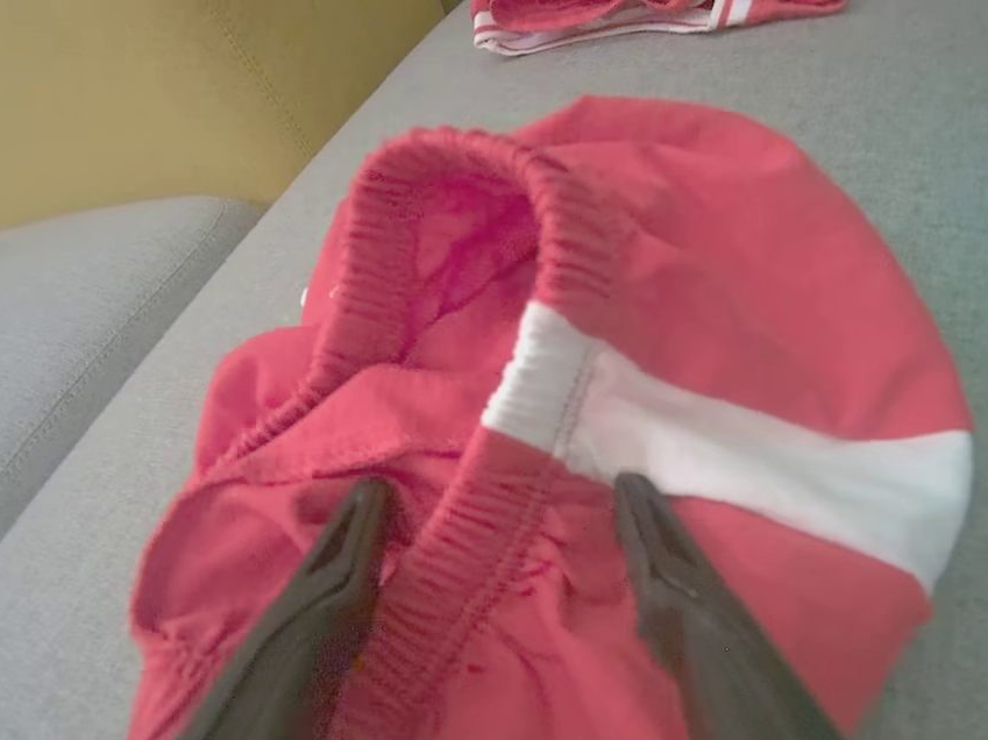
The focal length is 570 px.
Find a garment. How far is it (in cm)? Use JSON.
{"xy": [615, 298], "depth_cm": 9.9}
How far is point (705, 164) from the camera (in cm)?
12.1
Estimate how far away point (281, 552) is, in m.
0.10
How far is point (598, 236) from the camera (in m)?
0.10
